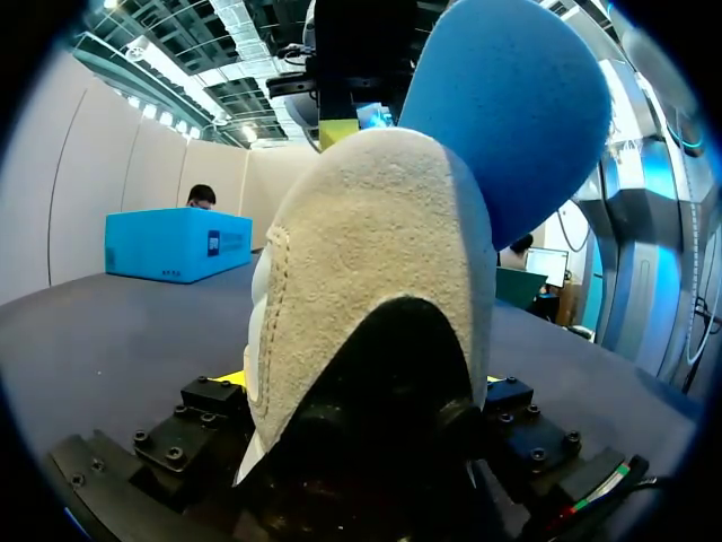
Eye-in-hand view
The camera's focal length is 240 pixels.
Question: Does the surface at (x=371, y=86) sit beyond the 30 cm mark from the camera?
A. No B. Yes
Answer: A. No

